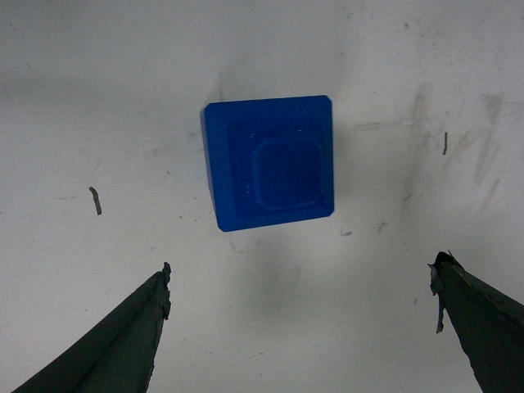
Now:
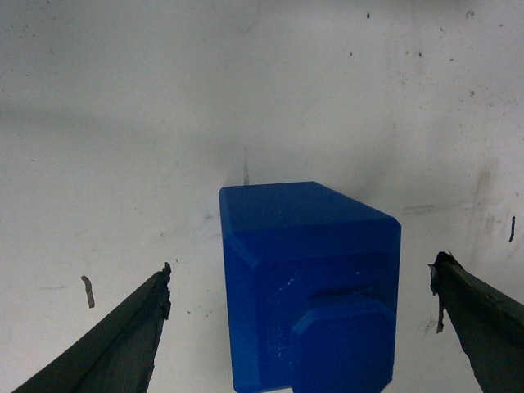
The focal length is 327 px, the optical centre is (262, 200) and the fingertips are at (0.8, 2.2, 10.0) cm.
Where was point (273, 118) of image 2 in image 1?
[241, 49]
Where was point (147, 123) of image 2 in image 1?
[136, 53]
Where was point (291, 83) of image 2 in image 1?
[255, 19]
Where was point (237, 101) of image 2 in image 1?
[210, 35]
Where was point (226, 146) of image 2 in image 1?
[203, 74]
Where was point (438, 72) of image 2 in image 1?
[377, 7]
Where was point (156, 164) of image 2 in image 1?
[146, 89]
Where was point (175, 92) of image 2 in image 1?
[158, 27]
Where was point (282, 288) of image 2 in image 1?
[247, 140]
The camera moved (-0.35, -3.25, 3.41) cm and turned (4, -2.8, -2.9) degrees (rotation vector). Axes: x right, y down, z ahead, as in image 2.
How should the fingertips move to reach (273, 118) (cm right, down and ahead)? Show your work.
Match in image 1: (241, 49)
Lens distortion: small
With the camera's turn undone = (241, 49) rotated by (-4, 2.8, 2.9) degrees = (264, 76)
Parallax in y = 76 − 118 = -42 px
Pixels from centre = 76 − 200 = -124 px
Depth = (focal length × move down − pixels from centre × move ahead) / parallax = (327 × (-3.25) − (-124) × 3.41) / (-42) = (-1062.75 − (-422.84)) / (-42) = -639.91 / (-42) = 15.2 cm
Right of the camera = (x − centre x) × depth / focal length = (273 − 262) × 15.2 / 327 = 0.5 cm
Down from the camera = (y − centre y) × depth / focal length = (118 − 200) × 15.2 / 327 = -3.8 cm
From the fingertips = (right, down, depth) − fingertips = (0.5, -3.8, 15.2) − (0.8, 2.2, 10.0) = (-0.3, -6.0, 5.2) cm
Between the fingers? no
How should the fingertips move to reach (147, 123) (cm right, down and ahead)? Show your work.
Match in image 1: (136, 53)
Lens distortion: small
With the camera's turn undone = (136, 53) rotated by (-4, 2.8, 2.9) degrees = (164, 76)
Parallax in y = 76 − 123 = -47 px
Pixels from centre = 76 − 200 = -124 px
Depth = (focal length × move down − pixels from centre × move ahead) / parallax = (327 × (-3.25) − (-124) × 3.41) / (-47) = (-1062.75 − (-422.84)) / (-47) = -639.91 / (-47) = 13.6 cm
Right of the camera = (x − centre x) × depth / focal length = (147 − 262) × 13.6 / 327 = -4.8 cm
Down from the camera = (y − centre y) × depth / focal length = (123 − 200) × 13.6 / 327 = -3.2 cm
From the fingertips = (right, down, depth) − fingertips = (-4.8, -3.2, 13.6) − (0.8, 2.2, 10.0) = (-5.6, -5.4, 3.6) cm
Between the fingers? no
